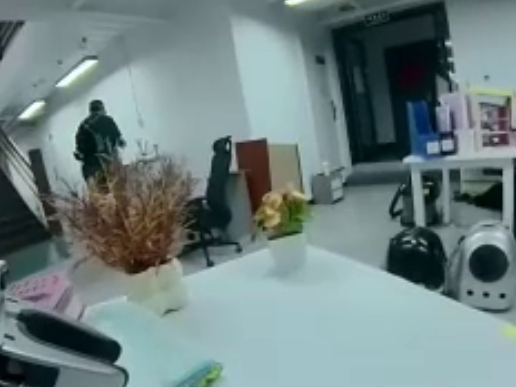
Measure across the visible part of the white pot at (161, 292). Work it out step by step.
Physical size ≈ 9.0 cm
Edges: (127, 298), (183, 282)
Apparent size = sqrt((183 - 127)^2 + (298 - 282)^2) = 58 px
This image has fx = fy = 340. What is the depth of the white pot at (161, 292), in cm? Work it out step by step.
Depth = focal length * physical size / apparent size = 340 * 9.0 / 58 = 52.8 cm
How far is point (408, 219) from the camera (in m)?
3.02
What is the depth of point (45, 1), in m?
2.37
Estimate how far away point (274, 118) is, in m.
3.77
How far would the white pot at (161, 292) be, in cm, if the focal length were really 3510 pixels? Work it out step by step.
Depth = focal length * physical size / apparent size = 3510 * 9.0 / 58 = 544.7 cm
